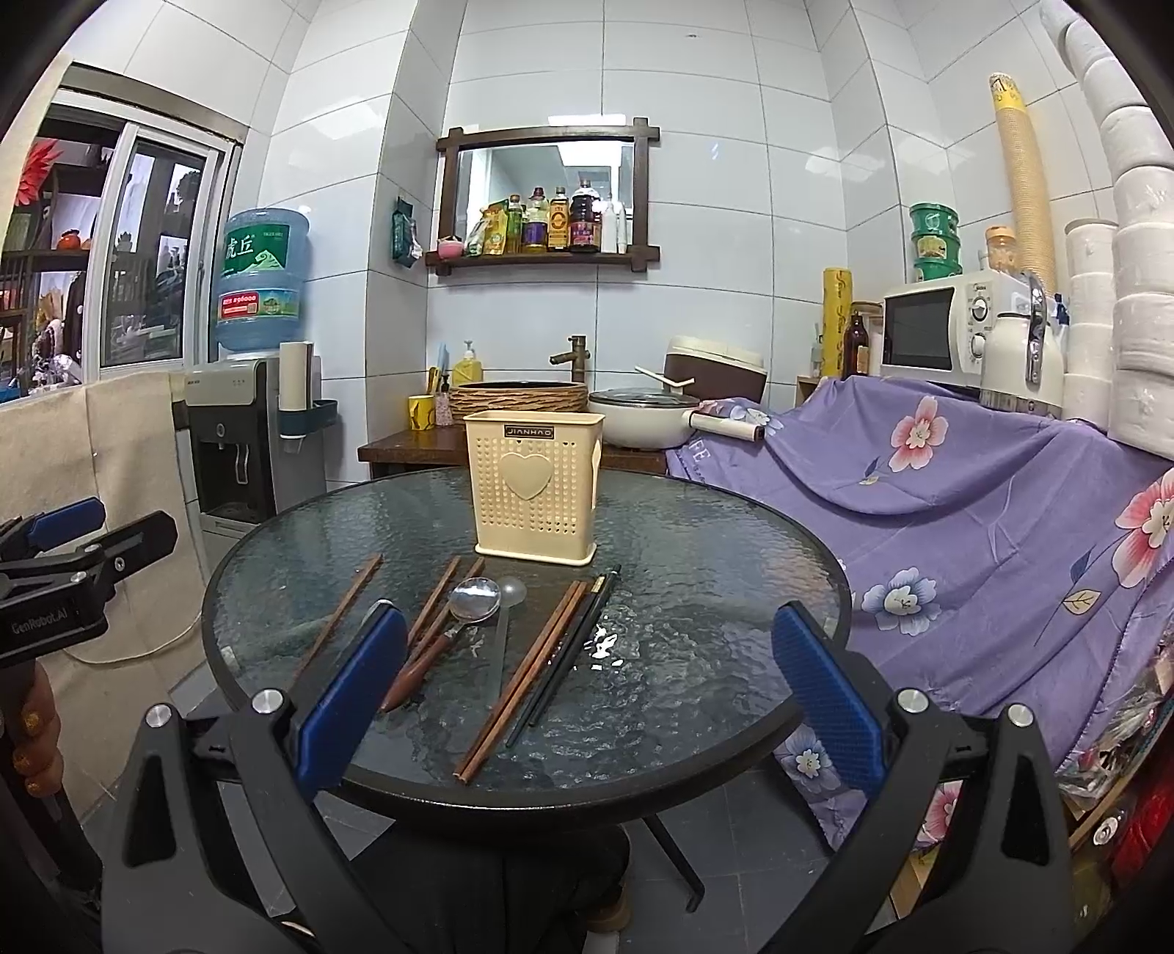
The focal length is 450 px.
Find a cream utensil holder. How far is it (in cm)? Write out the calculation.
Position in the image: (532, 461)
Opposite edges: (471, 482), (597, 490)
Span in the image = √((597 - 471)² + (490 - 482)²) = 126 px
Actual span ≈ 13.9 cm
Distance = focal length · actual span / span in the image = 450 · 13.9 / 126 = 49.6 cm
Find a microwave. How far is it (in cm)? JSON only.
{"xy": [939, 323], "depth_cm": 74.9}
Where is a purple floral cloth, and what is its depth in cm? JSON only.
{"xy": [939, 511], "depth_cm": 58.3}
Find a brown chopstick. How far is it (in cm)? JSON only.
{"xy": [368, 568], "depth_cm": 44.4}
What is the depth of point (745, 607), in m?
0.406
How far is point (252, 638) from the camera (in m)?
0.299
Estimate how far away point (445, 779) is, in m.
0.205
